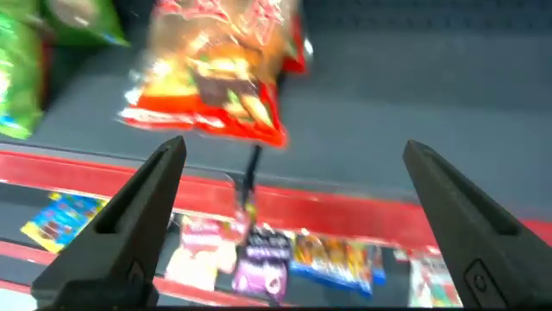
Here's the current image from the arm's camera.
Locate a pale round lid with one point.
Pale round lid not visible
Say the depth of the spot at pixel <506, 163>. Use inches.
9.2 inches
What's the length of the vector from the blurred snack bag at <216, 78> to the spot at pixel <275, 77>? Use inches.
2.7 inches
